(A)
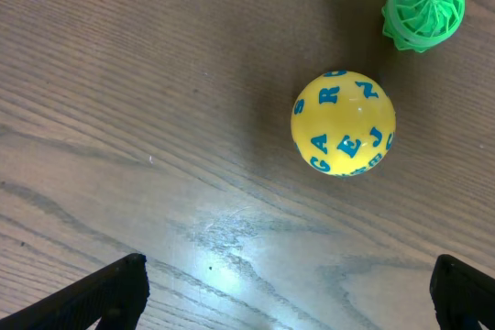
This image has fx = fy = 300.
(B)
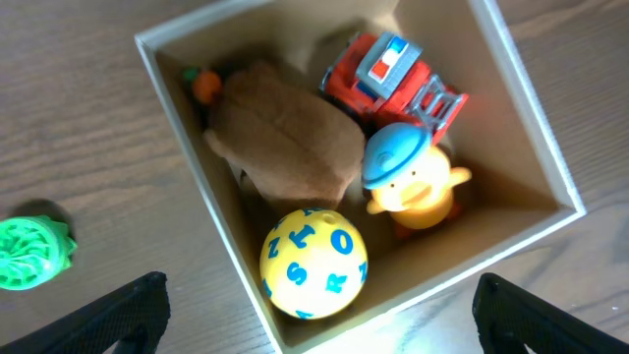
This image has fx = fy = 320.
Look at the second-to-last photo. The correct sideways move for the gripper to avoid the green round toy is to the left.
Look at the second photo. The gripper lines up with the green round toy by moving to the left.
